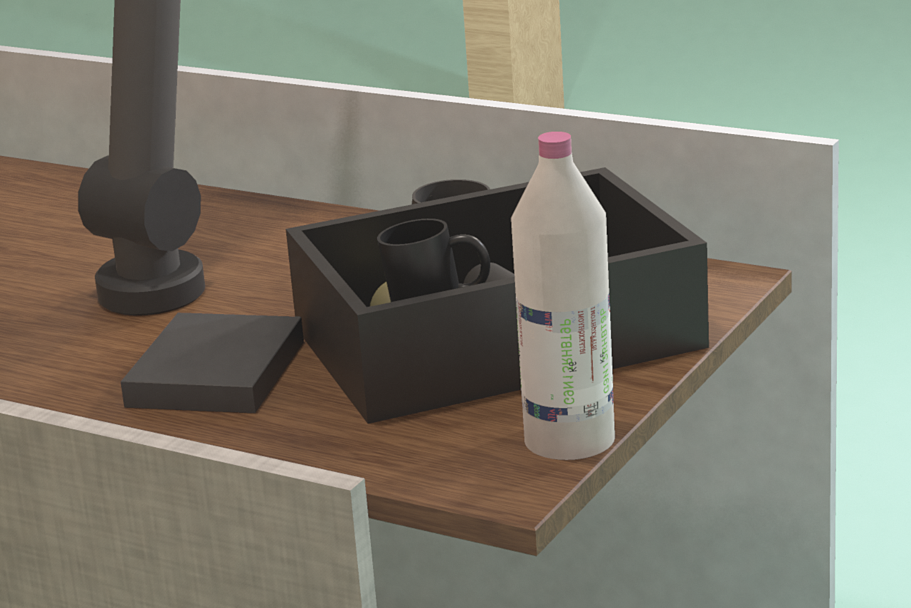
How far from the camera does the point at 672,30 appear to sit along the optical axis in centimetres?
564.5

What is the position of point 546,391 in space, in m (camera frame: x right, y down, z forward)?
(0.086, 0.083, 1.966)

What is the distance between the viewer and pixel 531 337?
76.86 inches

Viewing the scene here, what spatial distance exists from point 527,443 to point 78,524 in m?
0.484

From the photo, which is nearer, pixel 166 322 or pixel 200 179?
pixel 166 322

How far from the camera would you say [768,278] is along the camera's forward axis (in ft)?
7.725

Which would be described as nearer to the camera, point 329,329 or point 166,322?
point 329,329

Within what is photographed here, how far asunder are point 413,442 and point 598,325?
0.761ft

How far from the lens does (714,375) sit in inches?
102.59

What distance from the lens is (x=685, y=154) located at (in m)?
2.504

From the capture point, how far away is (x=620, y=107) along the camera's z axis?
508.5 cm

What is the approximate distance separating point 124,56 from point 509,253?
0.484 metres

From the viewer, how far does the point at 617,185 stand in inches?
91.27

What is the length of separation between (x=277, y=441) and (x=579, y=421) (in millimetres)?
309

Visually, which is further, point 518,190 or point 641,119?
point 641,119

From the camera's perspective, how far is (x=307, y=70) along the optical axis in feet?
18.152

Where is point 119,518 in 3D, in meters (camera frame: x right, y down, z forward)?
(-0.274, 0.175, 1.695)
